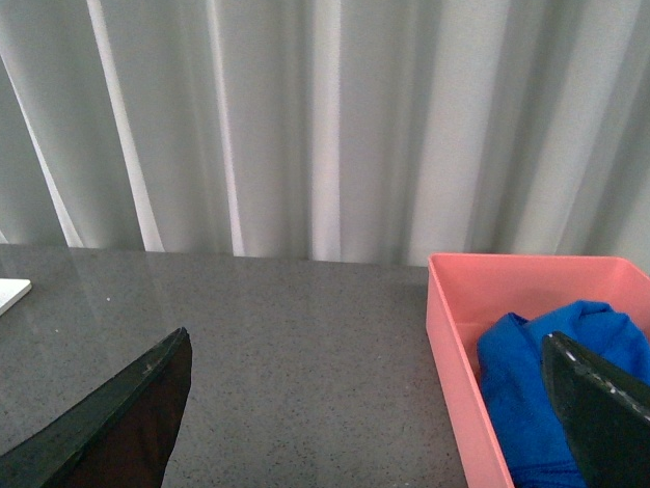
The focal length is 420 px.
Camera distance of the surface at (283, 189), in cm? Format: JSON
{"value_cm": 67.0}
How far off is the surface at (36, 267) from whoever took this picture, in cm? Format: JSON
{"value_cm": 68.1}
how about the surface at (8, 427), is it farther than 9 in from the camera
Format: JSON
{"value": true}
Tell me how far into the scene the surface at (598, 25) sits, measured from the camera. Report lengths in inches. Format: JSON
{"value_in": 19.3}
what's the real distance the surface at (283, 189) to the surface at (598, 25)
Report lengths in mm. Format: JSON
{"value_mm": 463}
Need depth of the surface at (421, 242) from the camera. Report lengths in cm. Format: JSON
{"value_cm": 67.8}
